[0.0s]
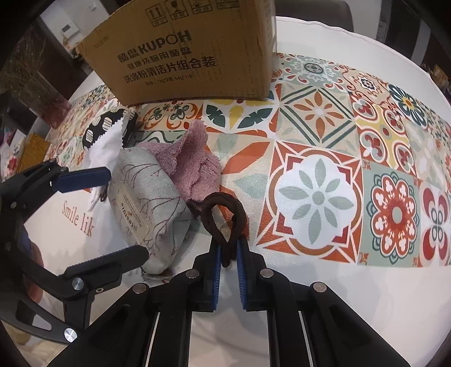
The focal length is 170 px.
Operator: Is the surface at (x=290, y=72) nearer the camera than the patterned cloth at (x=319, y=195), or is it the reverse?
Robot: the patterned cloth at (x=319, y=195)
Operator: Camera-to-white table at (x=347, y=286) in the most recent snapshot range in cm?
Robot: 10.1 cm
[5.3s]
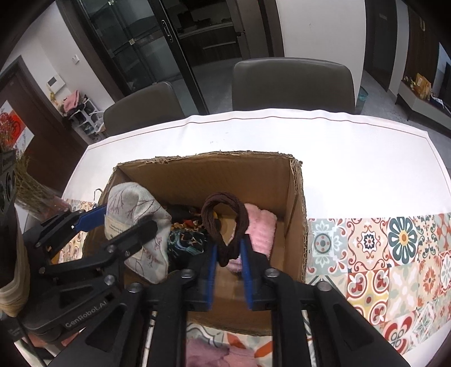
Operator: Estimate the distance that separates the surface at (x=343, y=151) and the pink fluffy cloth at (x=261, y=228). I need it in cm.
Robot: 26.0 cm
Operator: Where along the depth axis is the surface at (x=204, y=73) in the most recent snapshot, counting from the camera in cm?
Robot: 235.2 cm
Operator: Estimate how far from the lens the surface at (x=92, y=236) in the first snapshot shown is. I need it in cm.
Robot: 16.7 cm
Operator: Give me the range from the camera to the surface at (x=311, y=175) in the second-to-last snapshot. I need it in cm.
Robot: 13.6 cm
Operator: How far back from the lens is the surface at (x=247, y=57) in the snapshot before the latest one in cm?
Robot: 11.9 cm
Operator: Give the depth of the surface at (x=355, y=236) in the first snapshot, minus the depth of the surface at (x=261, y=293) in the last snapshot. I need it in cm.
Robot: 4.2 cm
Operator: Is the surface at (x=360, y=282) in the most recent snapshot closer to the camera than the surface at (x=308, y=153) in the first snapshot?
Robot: no
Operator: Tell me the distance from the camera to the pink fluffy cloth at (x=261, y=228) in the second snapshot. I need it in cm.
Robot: 21.2 cm
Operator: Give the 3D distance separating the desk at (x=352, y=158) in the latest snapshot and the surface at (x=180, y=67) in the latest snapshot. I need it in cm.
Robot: 137.8 cm
